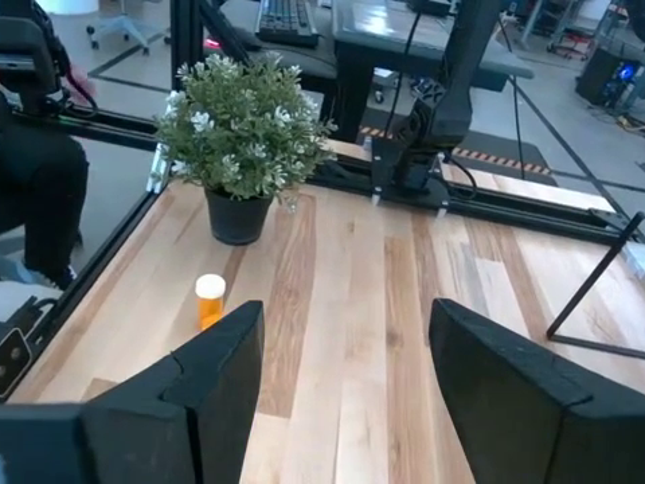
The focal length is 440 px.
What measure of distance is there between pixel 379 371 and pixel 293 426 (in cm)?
10.9

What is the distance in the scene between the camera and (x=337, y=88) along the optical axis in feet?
3.351

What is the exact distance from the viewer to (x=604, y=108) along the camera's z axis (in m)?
4.767

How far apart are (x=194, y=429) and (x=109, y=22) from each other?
4.577 meters

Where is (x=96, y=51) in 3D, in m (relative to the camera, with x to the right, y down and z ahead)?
(-1.799, -1.509, 3.380)

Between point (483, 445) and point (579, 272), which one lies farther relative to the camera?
point (579, 272)

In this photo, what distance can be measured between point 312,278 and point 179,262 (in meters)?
0.159

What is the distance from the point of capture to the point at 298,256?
1.839ft

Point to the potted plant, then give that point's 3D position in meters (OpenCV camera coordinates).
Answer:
(238,135), at (-0.085, -0.108, 0.439)

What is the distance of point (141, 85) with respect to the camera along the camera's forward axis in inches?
118.79

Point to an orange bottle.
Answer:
[210, 299]

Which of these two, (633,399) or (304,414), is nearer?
(633,399)

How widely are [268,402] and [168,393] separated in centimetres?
35.3

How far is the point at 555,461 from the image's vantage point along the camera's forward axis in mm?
62

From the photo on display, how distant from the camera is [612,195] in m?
3.053

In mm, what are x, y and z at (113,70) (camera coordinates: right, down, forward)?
(-1544, -1264, 3152)

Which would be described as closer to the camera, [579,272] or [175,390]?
[175,390]

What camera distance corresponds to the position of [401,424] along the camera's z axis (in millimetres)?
398

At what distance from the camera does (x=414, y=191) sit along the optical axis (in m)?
0.698
